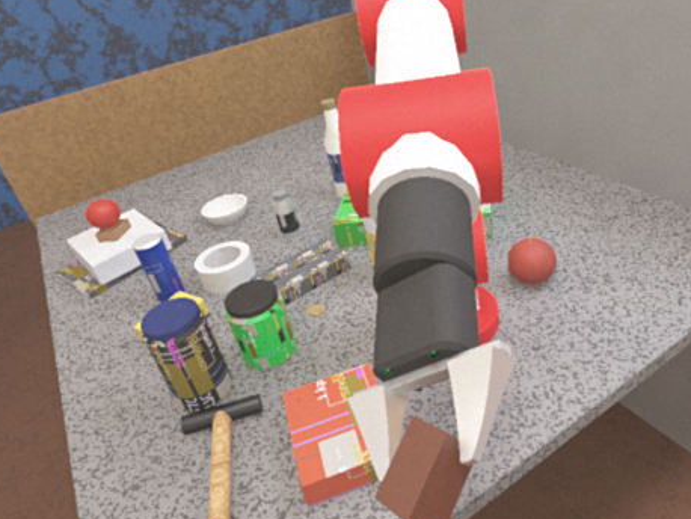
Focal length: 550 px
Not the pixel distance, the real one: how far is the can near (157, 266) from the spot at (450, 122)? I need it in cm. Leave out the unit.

79.6

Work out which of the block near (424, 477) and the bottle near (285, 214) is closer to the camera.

block

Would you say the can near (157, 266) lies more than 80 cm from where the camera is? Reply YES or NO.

YES

